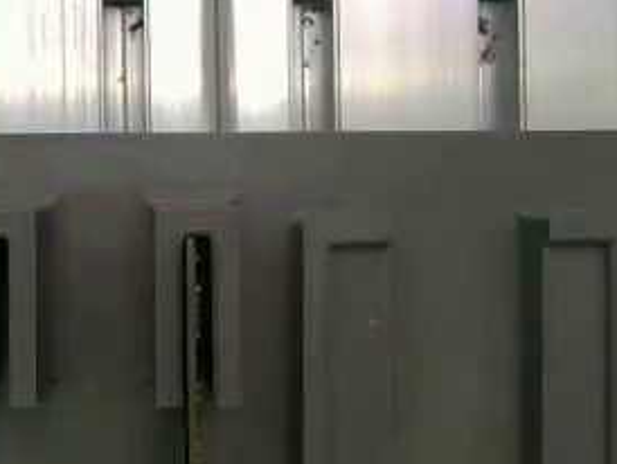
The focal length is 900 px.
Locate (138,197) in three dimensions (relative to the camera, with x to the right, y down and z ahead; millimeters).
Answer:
(-34, -7, 177)

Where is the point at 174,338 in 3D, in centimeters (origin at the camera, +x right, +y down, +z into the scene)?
(-2.4, 1.9, 16.1)

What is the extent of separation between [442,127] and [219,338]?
70 mm

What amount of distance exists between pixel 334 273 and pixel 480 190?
0.04 m

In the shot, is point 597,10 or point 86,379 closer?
point 86,379

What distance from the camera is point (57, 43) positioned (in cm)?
17.9

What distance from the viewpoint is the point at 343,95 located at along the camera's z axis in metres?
0.19

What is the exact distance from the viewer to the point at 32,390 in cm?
15.3

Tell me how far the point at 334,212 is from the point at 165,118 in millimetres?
40

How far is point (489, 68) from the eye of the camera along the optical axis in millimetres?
199

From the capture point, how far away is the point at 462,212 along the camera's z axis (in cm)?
18.9

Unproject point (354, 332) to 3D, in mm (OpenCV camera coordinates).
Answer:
(8, 19, 177)

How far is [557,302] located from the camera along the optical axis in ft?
0.61

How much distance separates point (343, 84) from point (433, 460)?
0.08 metres

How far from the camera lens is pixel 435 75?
0.20 meters

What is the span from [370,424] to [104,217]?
2.59 inches

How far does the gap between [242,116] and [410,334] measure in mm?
56

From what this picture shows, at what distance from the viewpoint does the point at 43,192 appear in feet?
0.57

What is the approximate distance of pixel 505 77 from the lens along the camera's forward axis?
200mm
